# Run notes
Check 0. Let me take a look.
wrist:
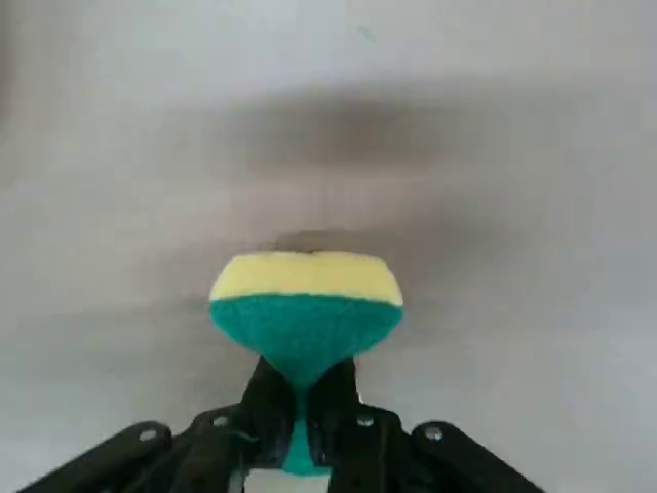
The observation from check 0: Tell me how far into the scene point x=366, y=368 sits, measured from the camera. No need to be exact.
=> 217 mm
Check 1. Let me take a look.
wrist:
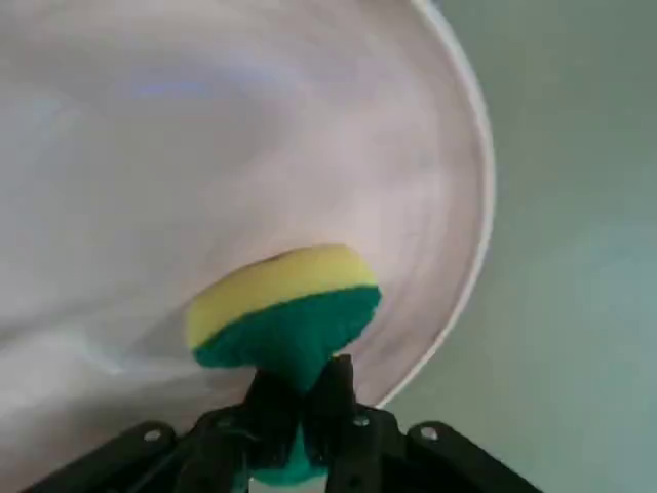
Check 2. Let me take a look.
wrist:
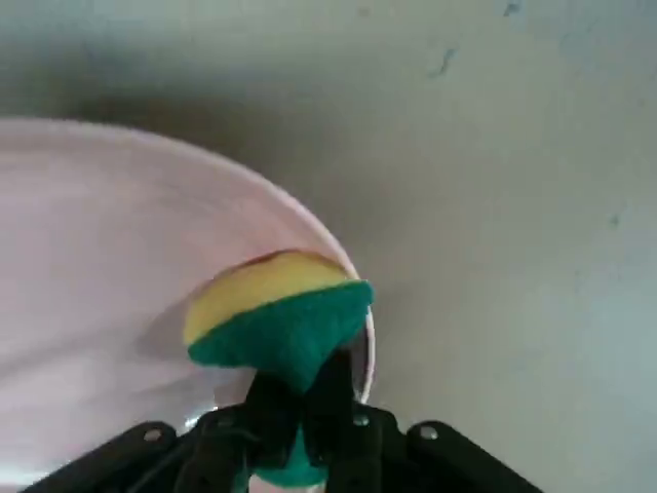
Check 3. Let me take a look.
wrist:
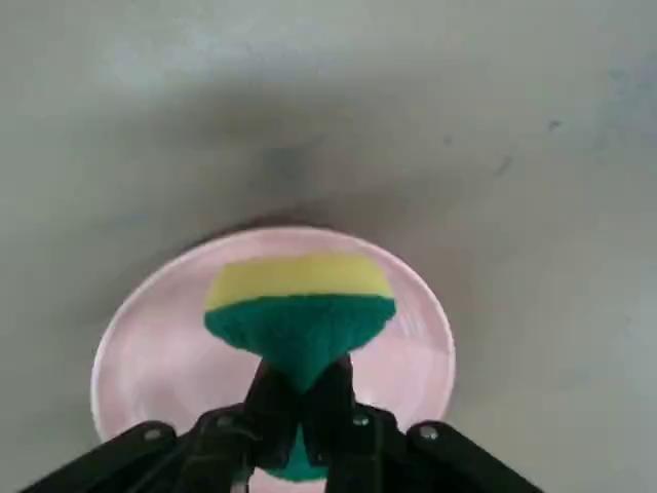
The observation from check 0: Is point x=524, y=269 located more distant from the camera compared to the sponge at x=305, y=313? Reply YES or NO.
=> YES
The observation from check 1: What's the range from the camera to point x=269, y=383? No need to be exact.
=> 126 mm
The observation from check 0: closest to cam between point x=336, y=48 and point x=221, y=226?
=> point x=336, y=48
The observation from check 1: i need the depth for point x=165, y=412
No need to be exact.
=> 163 mm
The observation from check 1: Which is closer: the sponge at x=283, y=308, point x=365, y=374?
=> the sponge at x=283, y=308
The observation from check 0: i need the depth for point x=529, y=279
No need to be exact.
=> 190 mm
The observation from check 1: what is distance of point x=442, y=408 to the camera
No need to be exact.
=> 240 mm
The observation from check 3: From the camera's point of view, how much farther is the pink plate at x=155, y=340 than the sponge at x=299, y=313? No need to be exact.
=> 81 mm
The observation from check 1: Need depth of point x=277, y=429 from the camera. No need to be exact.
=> 107 mm
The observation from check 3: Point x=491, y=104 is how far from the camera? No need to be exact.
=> 205 mm
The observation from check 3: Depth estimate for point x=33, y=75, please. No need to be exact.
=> 167 mm
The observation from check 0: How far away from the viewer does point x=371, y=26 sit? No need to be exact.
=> 145 mm
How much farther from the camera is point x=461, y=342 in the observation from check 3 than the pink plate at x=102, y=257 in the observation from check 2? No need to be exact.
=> 127 mm
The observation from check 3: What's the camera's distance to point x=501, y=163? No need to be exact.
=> 218 mm
